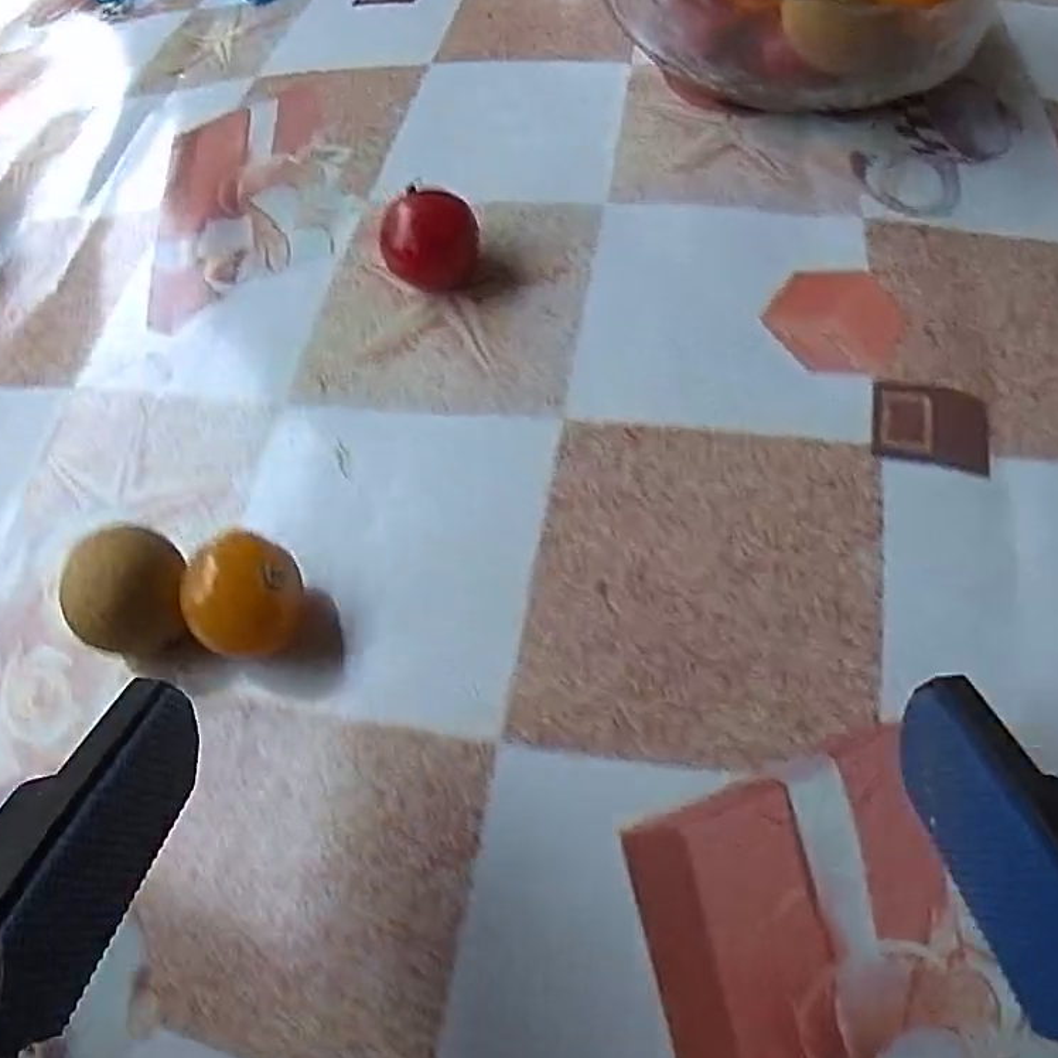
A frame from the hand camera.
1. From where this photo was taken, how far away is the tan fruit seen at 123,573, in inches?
5.6 in
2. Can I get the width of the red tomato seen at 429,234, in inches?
0.9 in
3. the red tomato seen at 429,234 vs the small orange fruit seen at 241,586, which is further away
The red tomato
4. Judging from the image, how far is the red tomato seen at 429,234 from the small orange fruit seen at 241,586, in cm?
8.7 cm
